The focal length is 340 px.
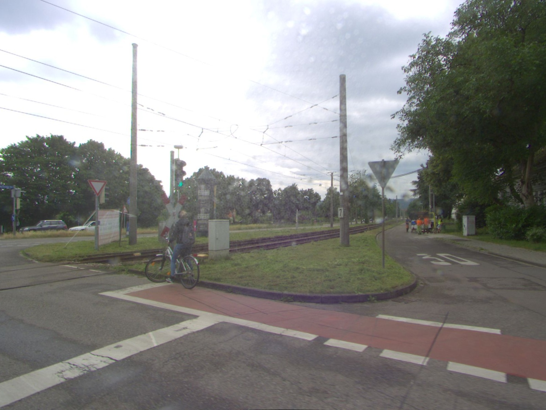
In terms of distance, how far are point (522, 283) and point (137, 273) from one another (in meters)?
9.89

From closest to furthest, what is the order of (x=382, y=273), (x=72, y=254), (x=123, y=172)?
(x=382, y=273) < (x=72, y=254) < (x=123, y=172)

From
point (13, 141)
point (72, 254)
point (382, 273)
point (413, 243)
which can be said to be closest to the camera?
point (382, 273)

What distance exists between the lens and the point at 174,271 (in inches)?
305

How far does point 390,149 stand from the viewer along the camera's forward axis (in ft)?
88.2

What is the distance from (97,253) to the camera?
15.5m

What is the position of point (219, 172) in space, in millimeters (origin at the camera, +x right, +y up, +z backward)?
(-12448, 7249, -79616)

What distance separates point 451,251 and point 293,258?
8.79 metres

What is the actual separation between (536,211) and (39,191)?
2169 inches

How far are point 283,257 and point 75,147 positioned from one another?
1972 inches

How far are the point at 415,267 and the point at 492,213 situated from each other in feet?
66.3

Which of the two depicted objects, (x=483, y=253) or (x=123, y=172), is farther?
(x=123, y=172)

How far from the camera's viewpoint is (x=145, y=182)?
59156mm

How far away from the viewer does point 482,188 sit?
21179 mm

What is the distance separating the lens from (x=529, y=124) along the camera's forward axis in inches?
685

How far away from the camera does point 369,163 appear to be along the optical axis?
926cm

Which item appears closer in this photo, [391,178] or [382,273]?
[382,273]

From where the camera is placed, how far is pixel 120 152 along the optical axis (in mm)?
61324

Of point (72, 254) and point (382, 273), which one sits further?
point (72, 254)

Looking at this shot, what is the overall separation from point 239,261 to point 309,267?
3023 mm

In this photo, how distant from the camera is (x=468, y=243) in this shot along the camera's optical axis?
20.2 meters

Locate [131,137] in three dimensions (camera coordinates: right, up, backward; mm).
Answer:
(-7846, 3590, -18973)

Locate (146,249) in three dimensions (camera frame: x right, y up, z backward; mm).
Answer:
(-6640, -2247, -17750)
